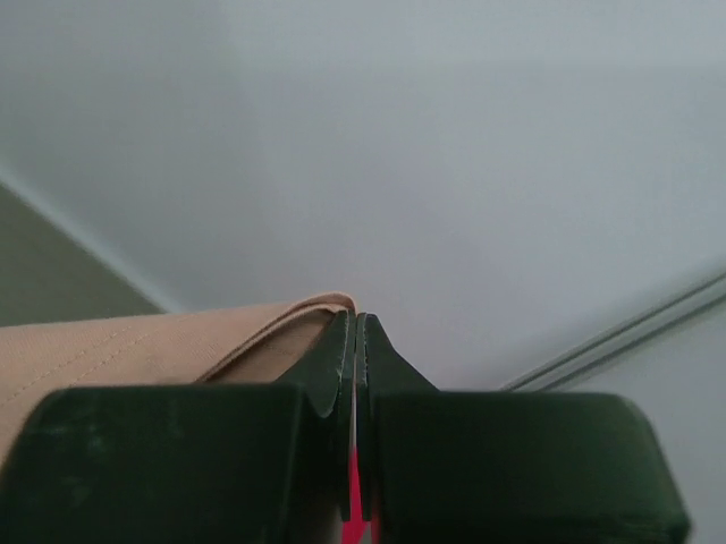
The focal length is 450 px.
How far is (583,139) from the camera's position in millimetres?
467

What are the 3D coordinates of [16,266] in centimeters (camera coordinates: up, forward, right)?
(0.7, 60.8, -48.2)

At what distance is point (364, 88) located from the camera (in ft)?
1.615

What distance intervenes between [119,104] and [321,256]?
1.056ft

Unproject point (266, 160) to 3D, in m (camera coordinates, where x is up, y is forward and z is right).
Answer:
(0.140, 0.558, -0.124)

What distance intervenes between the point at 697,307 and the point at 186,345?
559 mm

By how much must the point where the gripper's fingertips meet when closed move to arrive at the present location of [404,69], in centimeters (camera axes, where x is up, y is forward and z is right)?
(23.5, 32.5, 4.5)

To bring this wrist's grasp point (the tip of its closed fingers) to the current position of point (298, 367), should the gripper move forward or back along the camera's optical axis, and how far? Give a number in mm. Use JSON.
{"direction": "back", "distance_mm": 54}

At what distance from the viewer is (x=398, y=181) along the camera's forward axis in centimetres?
53.5

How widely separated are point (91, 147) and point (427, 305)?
50.7cm

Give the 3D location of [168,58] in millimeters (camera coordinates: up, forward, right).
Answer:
(252, 520, -232)

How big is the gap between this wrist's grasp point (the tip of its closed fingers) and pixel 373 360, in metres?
0.050

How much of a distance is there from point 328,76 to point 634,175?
34.9cm

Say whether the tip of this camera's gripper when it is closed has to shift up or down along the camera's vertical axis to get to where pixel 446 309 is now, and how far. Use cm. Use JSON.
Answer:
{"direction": "down", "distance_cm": 3.4}

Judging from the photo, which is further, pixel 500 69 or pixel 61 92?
pixel 61 92

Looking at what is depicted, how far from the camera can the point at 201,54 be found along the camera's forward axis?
51.0 centimetres

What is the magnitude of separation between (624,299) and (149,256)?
0.662m

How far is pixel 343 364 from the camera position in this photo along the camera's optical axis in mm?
97

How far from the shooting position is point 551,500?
1.18 inches

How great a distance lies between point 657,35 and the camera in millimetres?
408

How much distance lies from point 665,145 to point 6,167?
2.810 feet

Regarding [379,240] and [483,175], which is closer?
[483,175]

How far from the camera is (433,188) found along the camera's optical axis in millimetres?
530

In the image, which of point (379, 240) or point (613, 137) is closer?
point (613, 137)

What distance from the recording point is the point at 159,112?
1.824 feet
